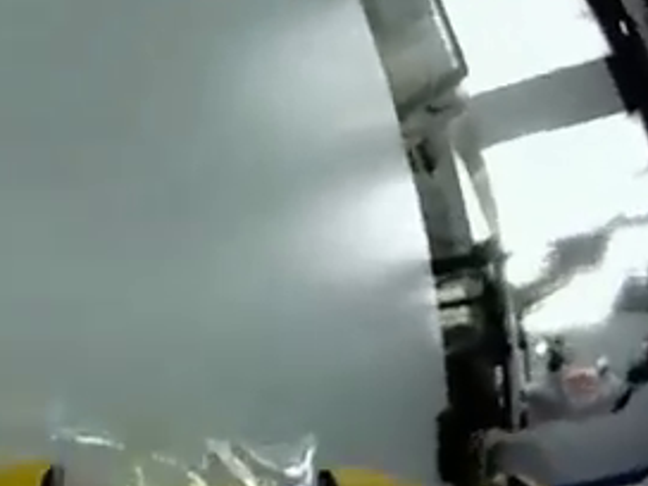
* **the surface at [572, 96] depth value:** 436.7 centimetres.
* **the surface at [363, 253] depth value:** 44.5 centimetres.
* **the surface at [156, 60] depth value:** 21.8 centimetres.
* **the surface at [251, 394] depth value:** 23.0 centimetres.
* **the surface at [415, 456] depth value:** 49.5 centimetres.
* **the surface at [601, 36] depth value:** 428.9 centimetres.
